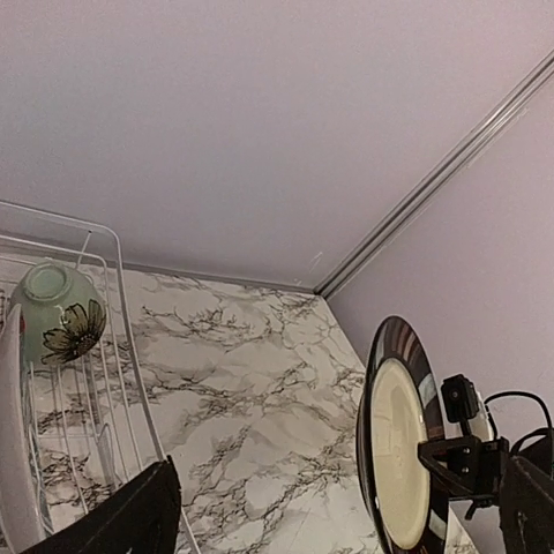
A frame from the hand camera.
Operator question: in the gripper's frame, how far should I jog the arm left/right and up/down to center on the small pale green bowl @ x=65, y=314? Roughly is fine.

left by 10 inches, down by 3 inches

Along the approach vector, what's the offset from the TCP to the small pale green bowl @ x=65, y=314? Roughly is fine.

~8 inches

